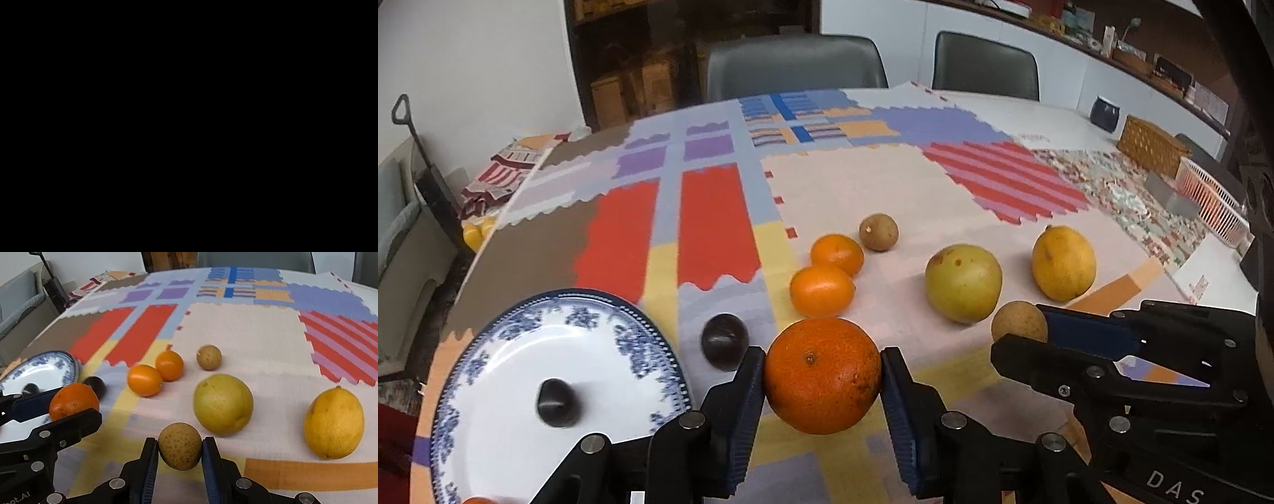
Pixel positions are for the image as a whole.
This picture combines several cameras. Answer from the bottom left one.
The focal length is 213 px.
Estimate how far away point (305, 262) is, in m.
0.482
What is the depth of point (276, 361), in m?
0.232
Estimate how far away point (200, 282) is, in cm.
45.9
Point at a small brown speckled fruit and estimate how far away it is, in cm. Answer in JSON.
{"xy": [180, 450], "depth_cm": 11.0}
